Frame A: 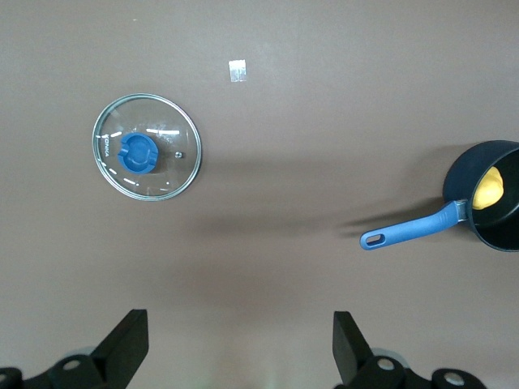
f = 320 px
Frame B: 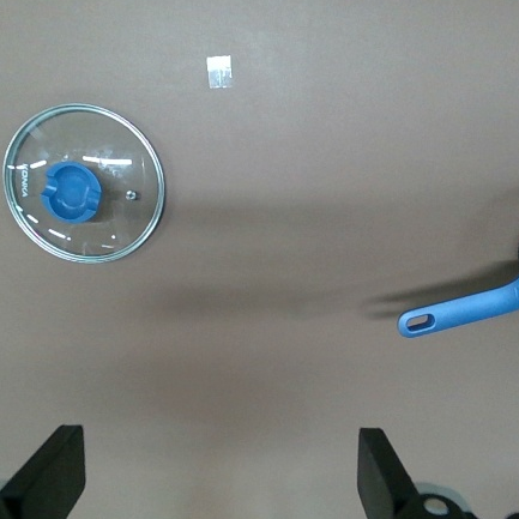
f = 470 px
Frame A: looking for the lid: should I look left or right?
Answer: left
